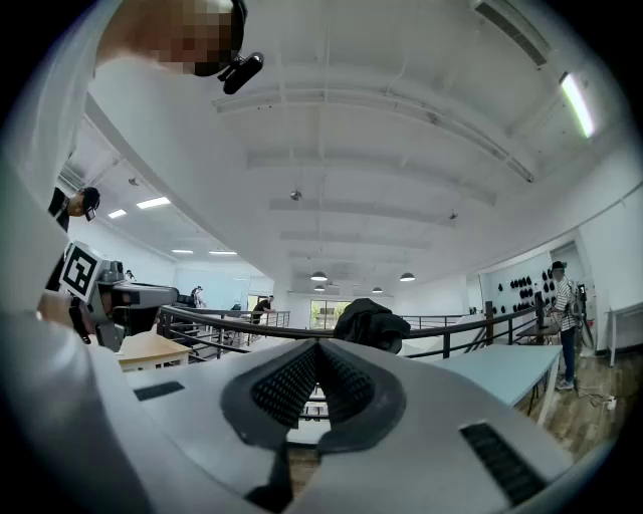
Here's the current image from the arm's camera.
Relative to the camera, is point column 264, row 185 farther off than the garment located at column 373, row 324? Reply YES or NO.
YES
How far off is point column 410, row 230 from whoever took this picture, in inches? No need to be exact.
About 166 in from the camera.
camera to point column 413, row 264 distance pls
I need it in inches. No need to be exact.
Roughly 240 in.
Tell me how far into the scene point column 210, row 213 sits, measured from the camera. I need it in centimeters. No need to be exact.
Estimated at 188 cm.
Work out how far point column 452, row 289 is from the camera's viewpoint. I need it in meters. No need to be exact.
4.01 m from the camera.
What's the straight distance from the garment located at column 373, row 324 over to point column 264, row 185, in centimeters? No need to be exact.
Looks like 331 cm.
